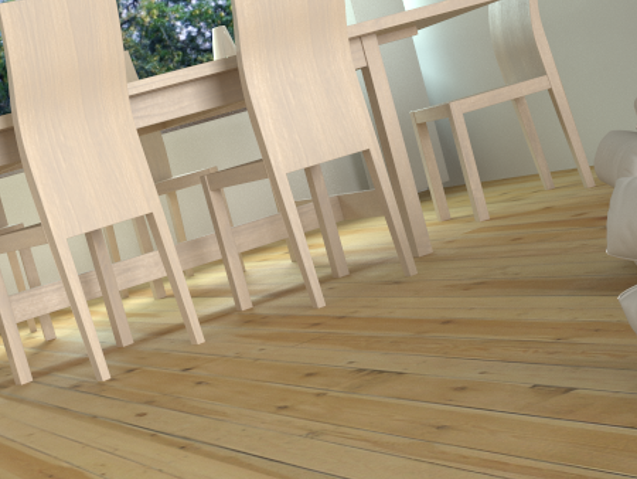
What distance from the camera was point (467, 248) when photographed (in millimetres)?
3968

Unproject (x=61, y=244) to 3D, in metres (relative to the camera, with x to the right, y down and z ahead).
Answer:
(-0.68, 0.01, 3.26)

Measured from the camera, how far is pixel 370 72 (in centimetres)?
401

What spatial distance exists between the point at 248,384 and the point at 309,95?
117cm

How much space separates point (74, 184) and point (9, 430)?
73 centimetres

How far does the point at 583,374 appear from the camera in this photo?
6.87 ft

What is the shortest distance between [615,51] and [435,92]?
4.13ft

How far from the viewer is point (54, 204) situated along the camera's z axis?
10.7 ft

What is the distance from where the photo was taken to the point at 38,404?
3167 mm

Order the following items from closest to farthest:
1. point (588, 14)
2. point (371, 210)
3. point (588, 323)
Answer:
point (588, 323)
point (371, 210)
point (588, 14)

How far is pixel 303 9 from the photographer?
3.58 meters

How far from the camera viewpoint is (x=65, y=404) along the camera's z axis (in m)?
3.06

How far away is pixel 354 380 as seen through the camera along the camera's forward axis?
8.17ft

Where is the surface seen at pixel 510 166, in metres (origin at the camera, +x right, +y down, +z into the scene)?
(0.88, -0.34, 6.01)

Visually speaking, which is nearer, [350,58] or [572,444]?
[572,444]

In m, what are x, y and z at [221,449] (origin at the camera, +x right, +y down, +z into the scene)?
(-0.17, 0.37, 2.20)

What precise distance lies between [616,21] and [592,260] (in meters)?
2.28

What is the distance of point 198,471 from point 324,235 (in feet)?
6.74

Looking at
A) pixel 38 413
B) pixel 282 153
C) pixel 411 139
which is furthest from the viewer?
pixel 411 139

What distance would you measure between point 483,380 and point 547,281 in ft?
2.83

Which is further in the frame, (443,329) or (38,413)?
(38,413)

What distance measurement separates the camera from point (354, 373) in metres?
2.56
